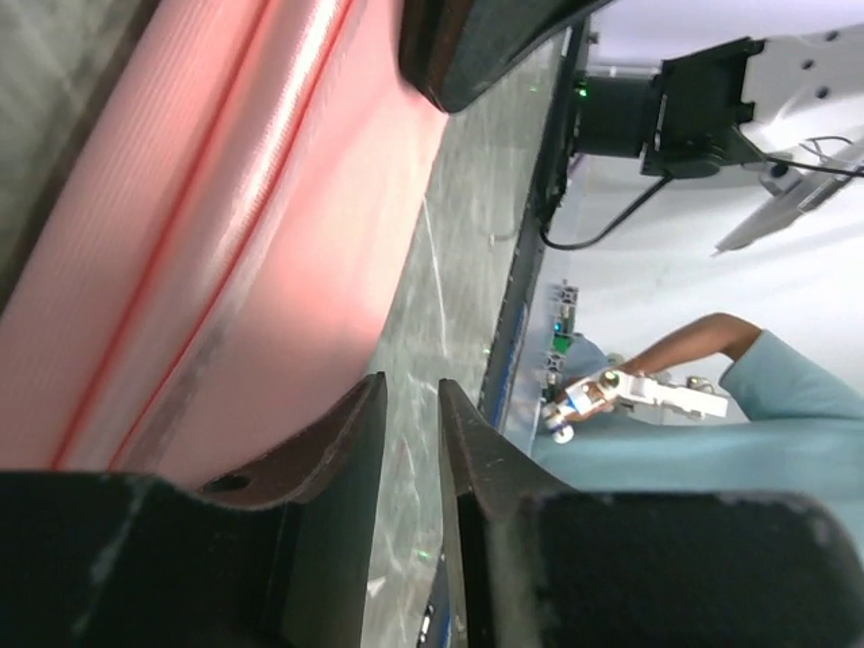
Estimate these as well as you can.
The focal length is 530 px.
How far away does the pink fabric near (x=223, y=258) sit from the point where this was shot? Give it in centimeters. approximately 7.4 cm
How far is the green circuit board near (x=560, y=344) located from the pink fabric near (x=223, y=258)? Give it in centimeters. approximately 91.1 cm
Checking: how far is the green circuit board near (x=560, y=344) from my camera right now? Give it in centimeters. approximately 94.6 cm
